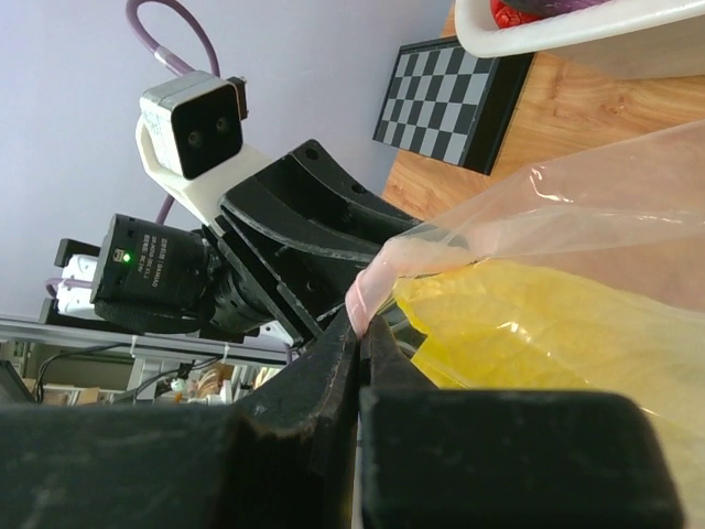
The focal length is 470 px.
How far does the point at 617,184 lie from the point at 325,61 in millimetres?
556

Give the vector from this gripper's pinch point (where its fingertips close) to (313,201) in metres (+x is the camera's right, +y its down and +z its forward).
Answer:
(-0.023, -0.050, 0.098)

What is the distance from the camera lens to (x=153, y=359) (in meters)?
0.875

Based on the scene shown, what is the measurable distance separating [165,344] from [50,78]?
0.450 m

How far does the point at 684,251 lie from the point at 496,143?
28.6cm

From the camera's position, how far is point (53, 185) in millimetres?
726

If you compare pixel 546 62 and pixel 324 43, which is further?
pixel 324 43

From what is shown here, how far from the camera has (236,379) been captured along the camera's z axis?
1539mm

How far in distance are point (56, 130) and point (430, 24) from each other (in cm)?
59.3

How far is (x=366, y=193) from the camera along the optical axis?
0.814ft

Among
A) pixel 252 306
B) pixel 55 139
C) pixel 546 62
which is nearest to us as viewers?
pixel 252 306

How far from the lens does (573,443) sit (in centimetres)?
3.1

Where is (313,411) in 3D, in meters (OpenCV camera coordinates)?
(-0.006, 0.023, 0.074)

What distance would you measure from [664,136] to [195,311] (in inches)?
14.11

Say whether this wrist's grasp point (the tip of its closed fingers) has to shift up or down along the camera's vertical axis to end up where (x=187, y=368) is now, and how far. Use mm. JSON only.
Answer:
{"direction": "down", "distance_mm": 176}

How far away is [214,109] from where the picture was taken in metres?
0.239

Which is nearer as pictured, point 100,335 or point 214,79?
point 214,79

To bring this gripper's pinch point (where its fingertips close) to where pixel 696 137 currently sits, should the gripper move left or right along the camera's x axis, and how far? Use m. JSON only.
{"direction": "right", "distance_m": 0.239}

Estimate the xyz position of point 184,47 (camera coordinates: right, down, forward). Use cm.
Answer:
(-24.4, -31.6, 70.0)

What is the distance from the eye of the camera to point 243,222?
0.230 m

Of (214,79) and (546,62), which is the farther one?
(546,62)

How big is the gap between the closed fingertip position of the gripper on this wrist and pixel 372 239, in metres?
0.094

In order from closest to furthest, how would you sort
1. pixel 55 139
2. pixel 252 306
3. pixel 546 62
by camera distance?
pixel 252 306 < pixel 546 62 < pixel 55 139

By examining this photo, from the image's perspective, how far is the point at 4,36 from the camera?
2.111 feet

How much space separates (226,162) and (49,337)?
0.701 metres

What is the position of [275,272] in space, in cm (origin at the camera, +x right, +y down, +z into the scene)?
(-3.7, 0.4, 23.5)

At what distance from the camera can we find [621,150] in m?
0.351
